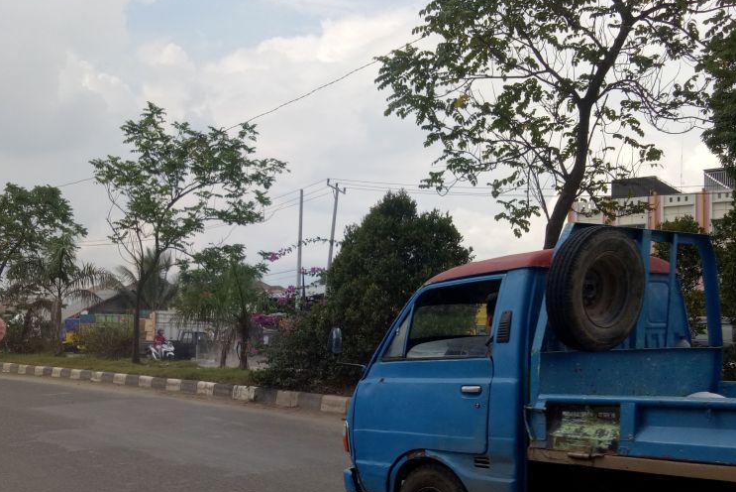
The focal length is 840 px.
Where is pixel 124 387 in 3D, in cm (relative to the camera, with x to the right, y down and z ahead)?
(-503, 292, 1691)

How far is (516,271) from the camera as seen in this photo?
4.90 metres

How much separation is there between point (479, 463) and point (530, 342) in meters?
0.74

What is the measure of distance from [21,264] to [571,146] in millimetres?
20275

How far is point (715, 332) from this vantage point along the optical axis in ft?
17.5

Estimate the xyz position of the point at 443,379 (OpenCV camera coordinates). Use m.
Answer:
(0.44, 0.80, 5.06)

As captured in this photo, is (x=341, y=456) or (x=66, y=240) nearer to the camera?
(x=341, y=456)

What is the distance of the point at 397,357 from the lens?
5475 millimetres

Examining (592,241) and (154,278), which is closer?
(592,241)

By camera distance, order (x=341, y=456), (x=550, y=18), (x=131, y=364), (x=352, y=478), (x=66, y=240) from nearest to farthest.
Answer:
1. (x=352, y=478)
2. (x=341, y=456)
3. (x=550, y=18)
4. (x=131, y=364)
5. (x=66, y=240)

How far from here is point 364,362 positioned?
13.3 meters

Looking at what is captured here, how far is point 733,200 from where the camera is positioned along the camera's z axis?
42.0 ft

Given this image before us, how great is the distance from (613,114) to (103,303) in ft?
128

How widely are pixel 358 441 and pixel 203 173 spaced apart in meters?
14.1

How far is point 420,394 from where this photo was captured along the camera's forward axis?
5.15 m

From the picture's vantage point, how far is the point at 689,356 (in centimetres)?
513

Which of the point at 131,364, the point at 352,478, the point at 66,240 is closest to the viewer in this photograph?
the point at 352,478

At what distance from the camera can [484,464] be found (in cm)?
472

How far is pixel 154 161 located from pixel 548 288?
605 inches

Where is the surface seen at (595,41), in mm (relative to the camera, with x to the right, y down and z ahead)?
(2846, -2572, 10934)

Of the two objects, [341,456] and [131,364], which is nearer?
[341,456]

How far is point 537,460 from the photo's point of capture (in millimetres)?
4473

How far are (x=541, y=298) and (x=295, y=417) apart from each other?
8.29 metres
